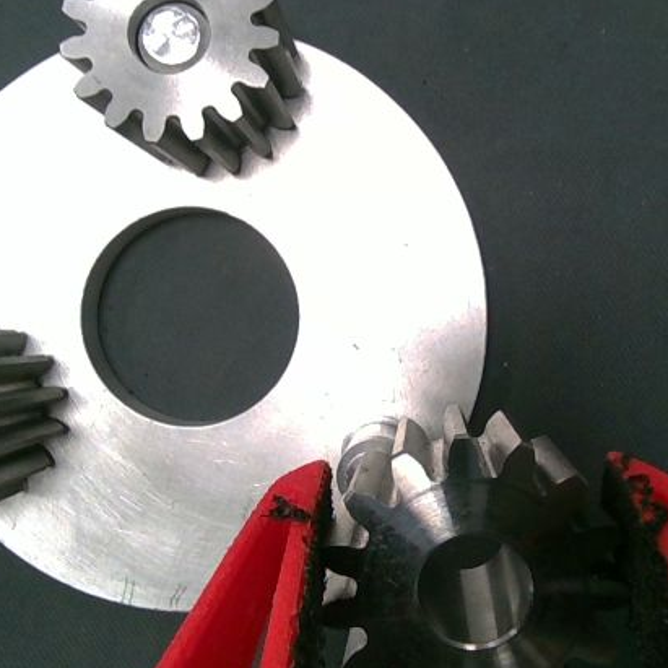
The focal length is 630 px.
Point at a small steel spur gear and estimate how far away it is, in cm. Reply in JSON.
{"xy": [182, 52], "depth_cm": 12.1}
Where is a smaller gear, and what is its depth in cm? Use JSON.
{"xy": [481, 572], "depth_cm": 8.6}
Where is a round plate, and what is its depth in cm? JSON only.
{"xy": [38, 187], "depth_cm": 14.4}
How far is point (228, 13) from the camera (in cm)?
11.9
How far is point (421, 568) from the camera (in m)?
0.08
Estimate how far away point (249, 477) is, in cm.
14.5
